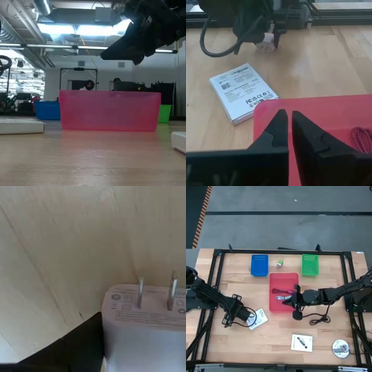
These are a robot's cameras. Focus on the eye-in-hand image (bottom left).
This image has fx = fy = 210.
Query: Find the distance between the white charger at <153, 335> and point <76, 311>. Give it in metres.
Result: 0.047m
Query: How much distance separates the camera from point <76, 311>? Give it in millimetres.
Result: 113mm
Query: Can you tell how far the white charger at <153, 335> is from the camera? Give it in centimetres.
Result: 7.8cm
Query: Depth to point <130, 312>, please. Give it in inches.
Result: 3.3in
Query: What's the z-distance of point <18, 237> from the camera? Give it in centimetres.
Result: 9.7cm
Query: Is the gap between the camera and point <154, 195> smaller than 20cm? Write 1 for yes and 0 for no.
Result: 1
